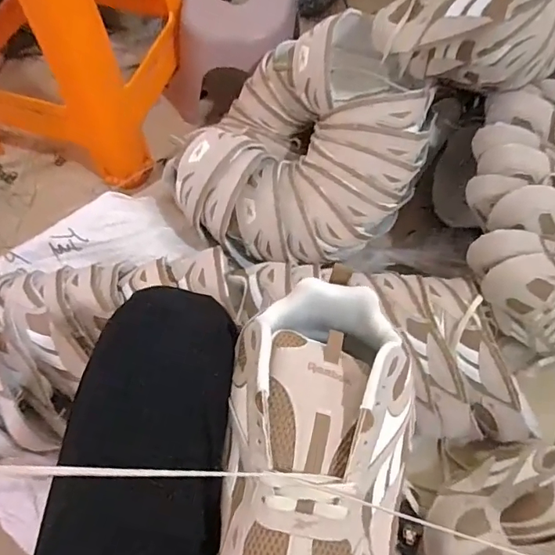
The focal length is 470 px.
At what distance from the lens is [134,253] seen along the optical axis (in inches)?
28.17

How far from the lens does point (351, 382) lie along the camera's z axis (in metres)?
0.33

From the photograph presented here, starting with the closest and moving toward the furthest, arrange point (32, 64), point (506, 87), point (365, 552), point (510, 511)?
point (365, 552), point (510, 511), point (506, 87), point (32, 64)

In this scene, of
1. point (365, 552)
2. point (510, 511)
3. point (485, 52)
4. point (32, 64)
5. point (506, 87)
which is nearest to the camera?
point (365, 552)

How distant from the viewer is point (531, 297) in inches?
25.39

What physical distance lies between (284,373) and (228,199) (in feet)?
1.26

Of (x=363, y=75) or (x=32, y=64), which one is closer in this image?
(x=363, y=75)

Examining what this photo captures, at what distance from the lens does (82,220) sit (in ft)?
2.24

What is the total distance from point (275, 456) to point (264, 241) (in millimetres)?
419

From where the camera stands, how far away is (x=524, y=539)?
1.845ft

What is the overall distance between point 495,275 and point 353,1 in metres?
0.79

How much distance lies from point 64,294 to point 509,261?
56.4 centimetres

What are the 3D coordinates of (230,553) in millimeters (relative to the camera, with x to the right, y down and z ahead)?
(-29, 171, 287)

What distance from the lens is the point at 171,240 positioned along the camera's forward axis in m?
0.72

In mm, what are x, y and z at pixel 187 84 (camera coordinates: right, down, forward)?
(-175, -374, 922)

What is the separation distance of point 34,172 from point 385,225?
0.66 m

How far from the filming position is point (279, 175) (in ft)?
2.26

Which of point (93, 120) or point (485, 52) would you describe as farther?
point (93, 120)

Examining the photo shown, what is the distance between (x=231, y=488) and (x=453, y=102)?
0.83 metres

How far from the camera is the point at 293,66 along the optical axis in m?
0.73

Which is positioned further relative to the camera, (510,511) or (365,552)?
(510,511)

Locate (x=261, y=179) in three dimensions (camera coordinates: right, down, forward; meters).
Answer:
(-0.023, -0.140, 0.684)

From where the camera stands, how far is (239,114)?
82.3 cm
